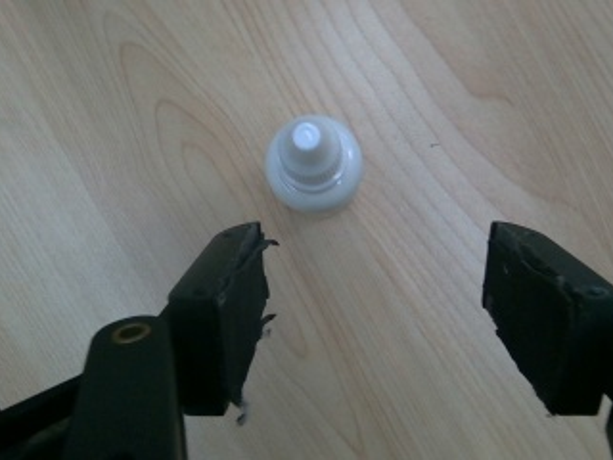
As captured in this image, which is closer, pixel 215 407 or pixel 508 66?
pixel 215 407

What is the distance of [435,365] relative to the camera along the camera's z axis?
0.171m

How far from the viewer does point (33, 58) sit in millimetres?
186

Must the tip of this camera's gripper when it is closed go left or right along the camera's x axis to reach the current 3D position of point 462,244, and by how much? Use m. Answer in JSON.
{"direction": "right", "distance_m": 0.047}

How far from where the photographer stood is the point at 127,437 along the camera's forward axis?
0.165 ft

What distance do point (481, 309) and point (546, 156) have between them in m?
0.071

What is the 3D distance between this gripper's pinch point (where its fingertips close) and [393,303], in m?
0.068

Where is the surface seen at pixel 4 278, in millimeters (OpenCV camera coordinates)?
(-127, 21, 186)

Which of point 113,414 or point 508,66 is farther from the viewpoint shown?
point 508,66

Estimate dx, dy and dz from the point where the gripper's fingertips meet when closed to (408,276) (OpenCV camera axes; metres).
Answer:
(0.025, 0.013, 0.061)

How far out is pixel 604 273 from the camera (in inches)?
6.50

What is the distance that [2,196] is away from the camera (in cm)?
18.7

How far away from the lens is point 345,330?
0.174 metres

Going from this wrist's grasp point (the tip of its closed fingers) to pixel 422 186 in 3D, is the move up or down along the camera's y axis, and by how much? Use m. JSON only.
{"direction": "up", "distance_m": 0.025}

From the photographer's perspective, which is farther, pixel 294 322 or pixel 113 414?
pixel 294 322

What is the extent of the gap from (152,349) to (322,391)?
0.124m

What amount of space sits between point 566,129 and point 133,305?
198 mm

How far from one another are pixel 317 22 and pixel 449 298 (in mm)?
129

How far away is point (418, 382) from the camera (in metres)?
0.171

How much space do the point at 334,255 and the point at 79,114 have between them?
0.405 feet

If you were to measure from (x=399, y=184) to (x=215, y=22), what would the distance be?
0.104m

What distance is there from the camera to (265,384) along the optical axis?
0.176 meters

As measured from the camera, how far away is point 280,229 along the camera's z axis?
0.177 metres

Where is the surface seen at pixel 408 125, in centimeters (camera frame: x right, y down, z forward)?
(4.3, -4.4, 17.2)

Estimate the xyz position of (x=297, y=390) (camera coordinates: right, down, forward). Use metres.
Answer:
(-0.003, 0.067, 0.175)
